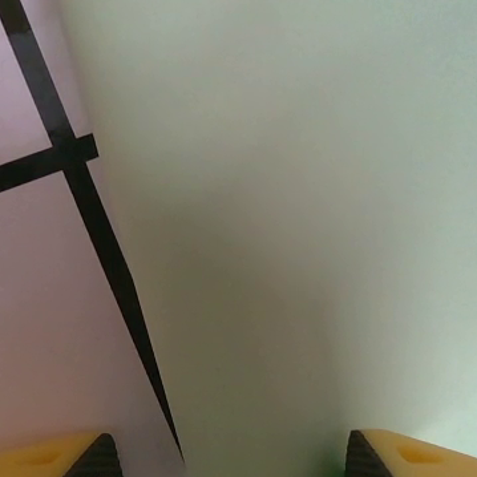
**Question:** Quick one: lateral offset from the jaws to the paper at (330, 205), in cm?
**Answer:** right 1.9 centimeters

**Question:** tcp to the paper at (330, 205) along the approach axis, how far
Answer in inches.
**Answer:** 0.9 inches

